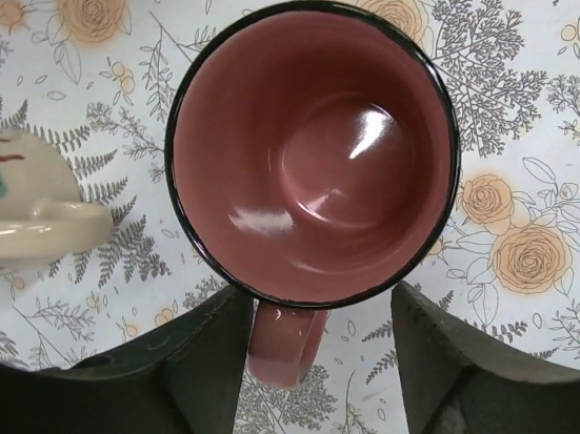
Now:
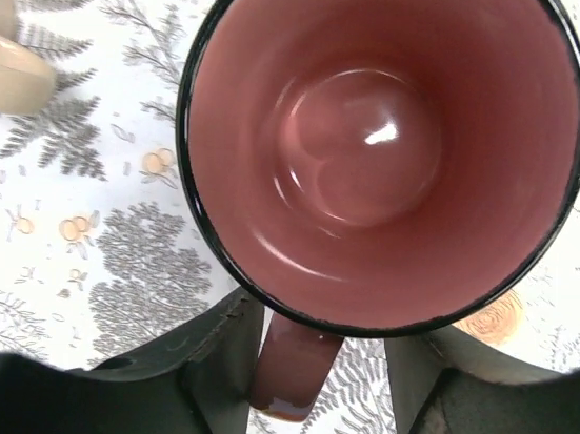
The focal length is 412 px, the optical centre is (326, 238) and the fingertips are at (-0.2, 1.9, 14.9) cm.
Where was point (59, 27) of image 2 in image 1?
[104, 179]
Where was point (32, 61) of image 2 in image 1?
[93, 208]
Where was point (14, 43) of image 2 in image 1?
[81, 202]
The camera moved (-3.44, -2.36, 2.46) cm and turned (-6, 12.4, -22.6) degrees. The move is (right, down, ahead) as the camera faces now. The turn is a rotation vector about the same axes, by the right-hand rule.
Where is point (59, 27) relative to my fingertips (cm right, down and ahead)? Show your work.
In image 1: (104, 179)
Lens distortion: small
Corrected for the turn = (104, 179) rotated by (6, -12.4, 22.6) degrees = (23, 6)
Disparity in x = 23 − 59 = -36 px
Pixels from centre = 23 − 326 = -303 px
Depth = (focal length × move right − pixels from centre × move ahead) / disparity = (412 × (-3.44) − (-303) × 2.46) / (-36) = (-1417.28 − (-745.38)) / (-36) = -671.9 / (-36) = 18.7 cm
Right of the camera ≈ -12.3 cm
Down from the camera ≈ -9.7 cm
Offset = (right, down, depth) − fingertips = (-12.3, -9.7, 18.7) − (-0.2, 1.9, 14.9) = (-12.1, -11.6, 3.8) cm
Between the fingers? no
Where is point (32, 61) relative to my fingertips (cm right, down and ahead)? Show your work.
In image 1: (93, 208)
Lens distortion: small
Corrected for the turn = (93, 208) rotated by (6, -12.4, 22.6) degrees = (-3, 32)
Disparity in x = -3 − 32 = -35 px
Pixels from centre = -3 − 326 = -329 px
Depth = (focal length × move right − pixels from centre × move ahead) / disparity = (412 × (-3.44) − (-329) × 2.46) / (-35) = (-1417.28 − (-809.34)) / (-35) = -607.94 / (-35) = 17.4 cm
Right of the camera ≈ -12.6 cm
Down from the camera ≈ -7.6 cm
Offset = (right, down, depth) − fingertips = (-12.6, -7.6, 17.4) − (-0.2, 1.9, 14.9) = (-12.4, -9.5, 2.5) cm
Between the fingers? no
